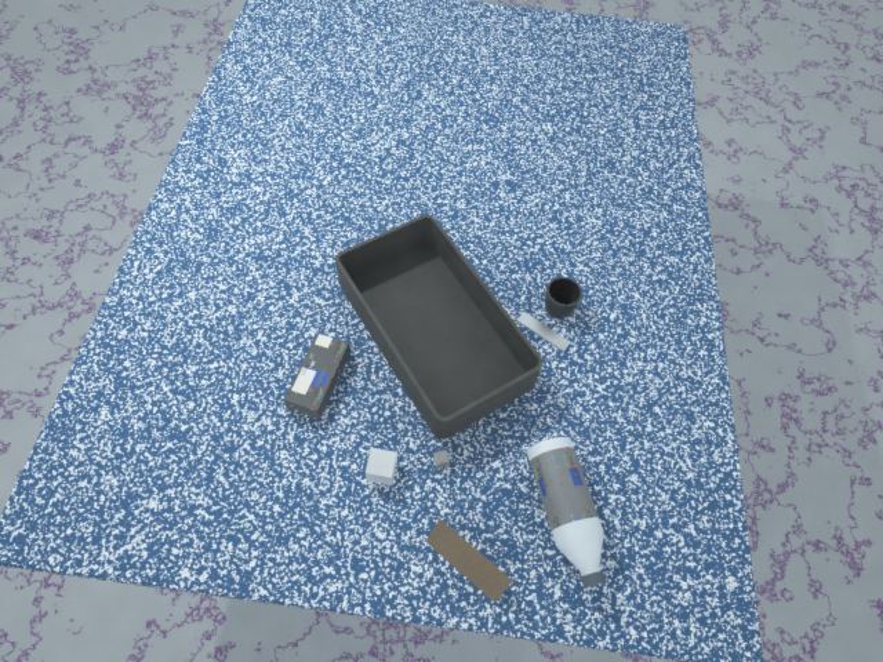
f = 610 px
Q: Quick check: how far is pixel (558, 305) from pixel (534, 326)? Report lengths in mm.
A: 55
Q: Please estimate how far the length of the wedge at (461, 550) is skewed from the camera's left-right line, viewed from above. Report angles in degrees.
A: 40
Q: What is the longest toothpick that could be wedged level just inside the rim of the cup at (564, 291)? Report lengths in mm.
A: 50
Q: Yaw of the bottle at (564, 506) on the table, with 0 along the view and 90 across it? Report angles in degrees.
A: 17
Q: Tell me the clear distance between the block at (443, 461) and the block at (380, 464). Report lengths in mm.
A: 52
